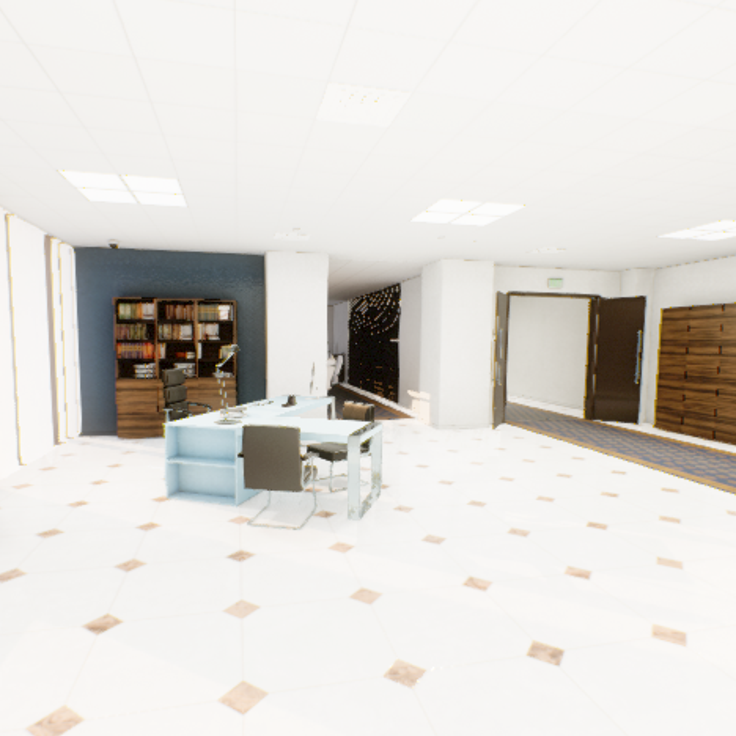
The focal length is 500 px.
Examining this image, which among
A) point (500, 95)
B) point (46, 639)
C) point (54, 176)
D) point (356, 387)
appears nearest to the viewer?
point (46, 639)

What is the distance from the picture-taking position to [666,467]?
642 cm

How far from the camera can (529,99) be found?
121 inches

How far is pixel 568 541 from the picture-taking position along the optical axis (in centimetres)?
399

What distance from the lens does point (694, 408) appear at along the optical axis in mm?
8630

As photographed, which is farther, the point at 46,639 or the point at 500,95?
the point at 500,95

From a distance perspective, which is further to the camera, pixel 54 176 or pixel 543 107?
pixel 54 176

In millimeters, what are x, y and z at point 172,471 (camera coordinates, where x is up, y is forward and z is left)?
(-1044, 4956, 1971)

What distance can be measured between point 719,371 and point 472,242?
456 centimetres

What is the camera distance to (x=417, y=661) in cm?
244

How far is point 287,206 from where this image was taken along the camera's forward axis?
547 centimetres

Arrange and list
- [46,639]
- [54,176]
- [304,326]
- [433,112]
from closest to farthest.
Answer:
[46,639], [433,112], [54,176], [304,326]

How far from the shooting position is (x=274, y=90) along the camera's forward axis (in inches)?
116

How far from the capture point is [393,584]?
322 cm

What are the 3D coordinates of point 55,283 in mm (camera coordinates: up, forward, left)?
(1312, 7843, 4935)

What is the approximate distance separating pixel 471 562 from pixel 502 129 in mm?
3009

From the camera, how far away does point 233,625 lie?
8.88 feet

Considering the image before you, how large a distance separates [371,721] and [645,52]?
3.36 metres

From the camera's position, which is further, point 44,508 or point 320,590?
point 44,508

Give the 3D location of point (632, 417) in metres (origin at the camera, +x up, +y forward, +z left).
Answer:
(-0.99, 9.92, -5.14)

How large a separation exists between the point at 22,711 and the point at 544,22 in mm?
3766

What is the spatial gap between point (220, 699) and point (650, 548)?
10.9 feet

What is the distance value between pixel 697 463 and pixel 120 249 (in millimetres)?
8930
